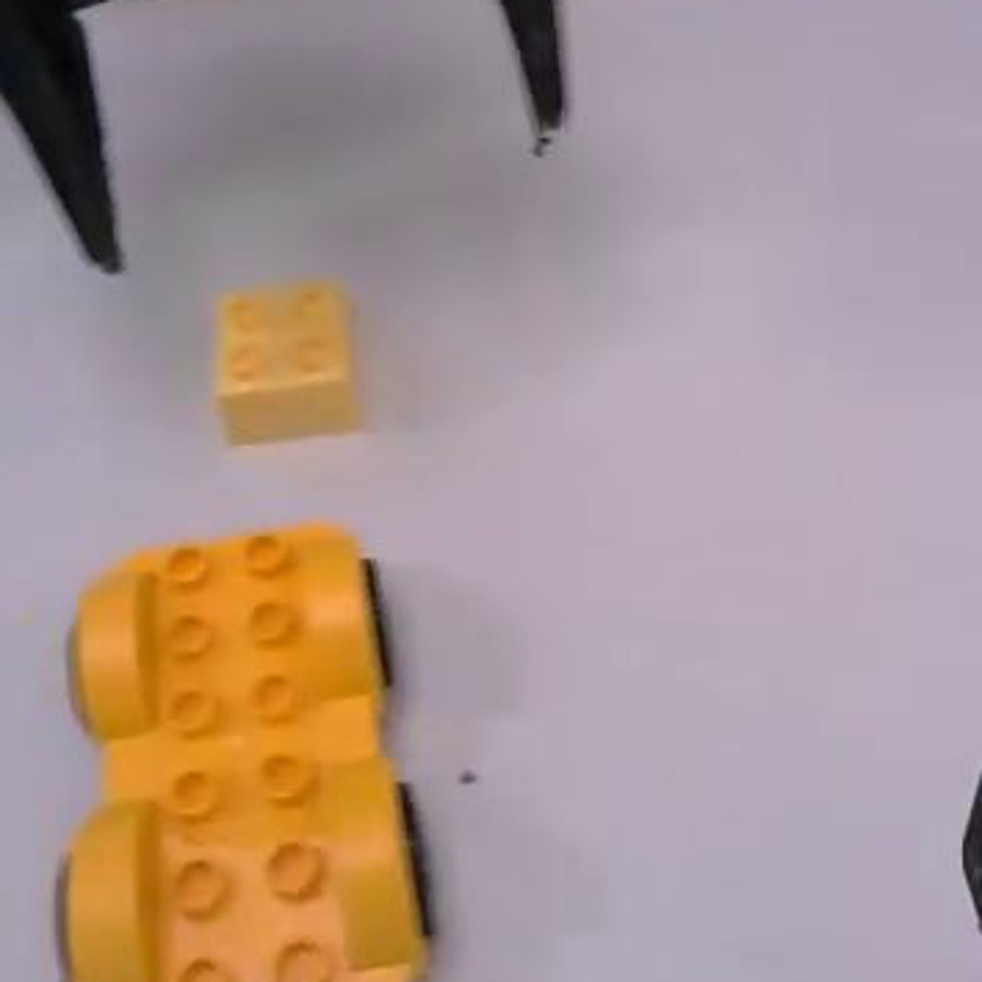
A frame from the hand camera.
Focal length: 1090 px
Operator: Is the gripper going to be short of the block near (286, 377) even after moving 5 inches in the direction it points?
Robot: yes
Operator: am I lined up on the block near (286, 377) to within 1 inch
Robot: no
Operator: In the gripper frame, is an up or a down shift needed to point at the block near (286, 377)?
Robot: down
